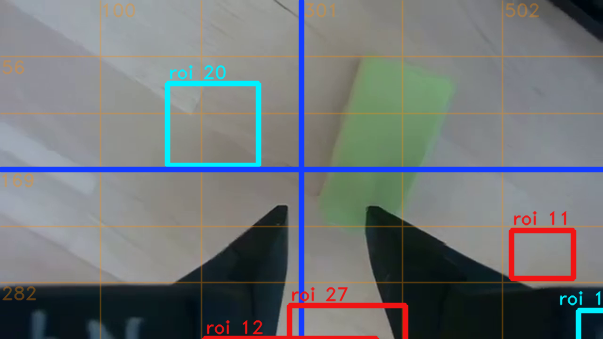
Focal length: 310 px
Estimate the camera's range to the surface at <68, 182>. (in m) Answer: Roughly 0.132 meters
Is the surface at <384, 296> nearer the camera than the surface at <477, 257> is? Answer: Yes
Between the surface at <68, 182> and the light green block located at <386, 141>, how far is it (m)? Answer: Roughly 0.137 meters
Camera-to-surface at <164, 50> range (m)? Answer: Roughly 0.112 meters
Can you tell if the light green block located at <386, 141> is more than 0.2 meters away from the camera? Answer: No
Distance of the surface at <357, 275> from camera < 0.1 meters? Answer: No
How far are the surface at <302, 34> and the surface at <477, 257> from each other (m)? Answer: Roughly 0.118 meters
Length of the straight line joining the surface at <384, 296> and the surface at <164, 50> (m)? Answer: Roughly 0.113 meters
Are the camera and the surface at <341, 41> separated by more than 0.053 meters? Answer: Yes
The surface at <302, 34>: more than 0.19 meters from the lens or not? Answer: No
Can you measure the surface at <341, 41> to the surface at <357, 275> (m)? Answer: Roughly 0.099 meters
